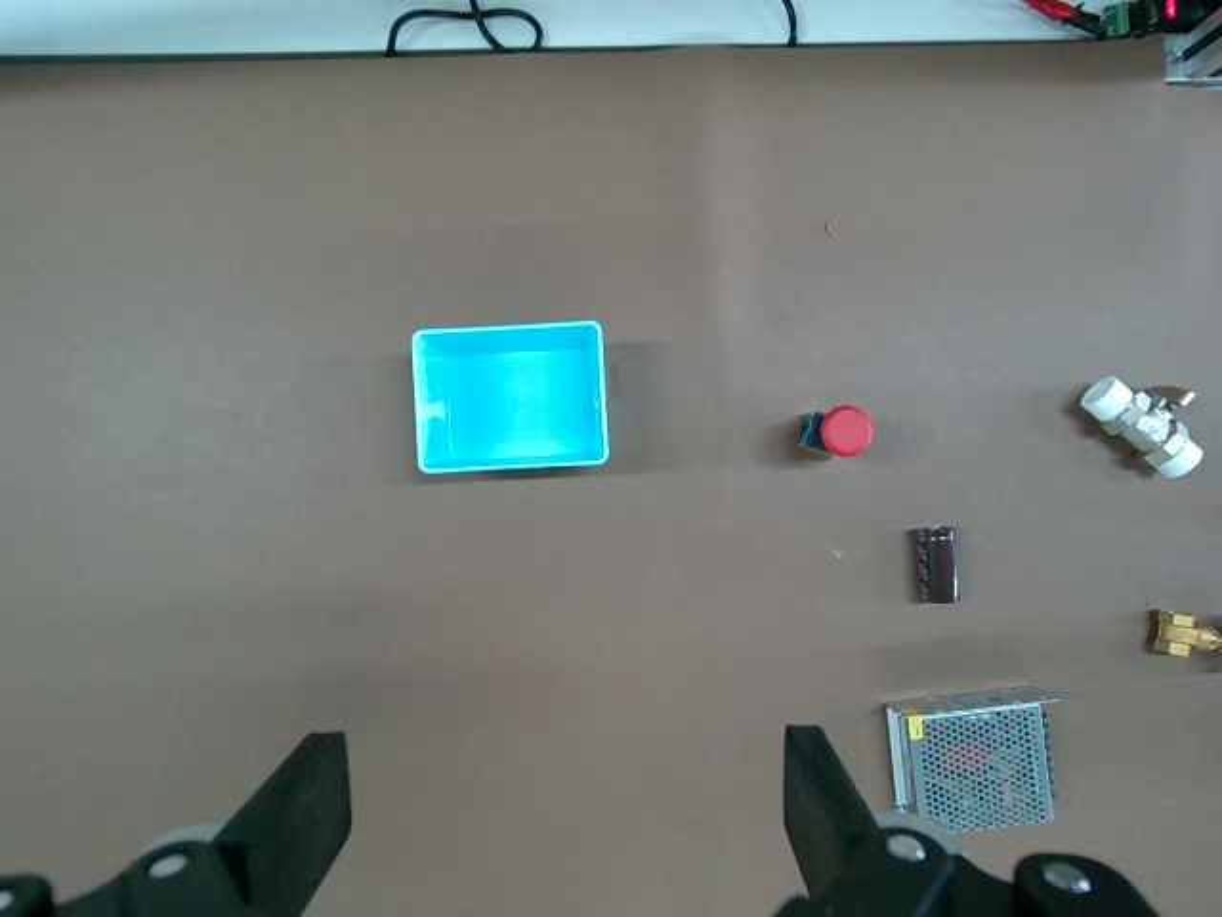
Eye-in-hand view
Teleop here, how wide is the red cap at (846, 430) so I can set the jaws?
roughly 0.039 meters
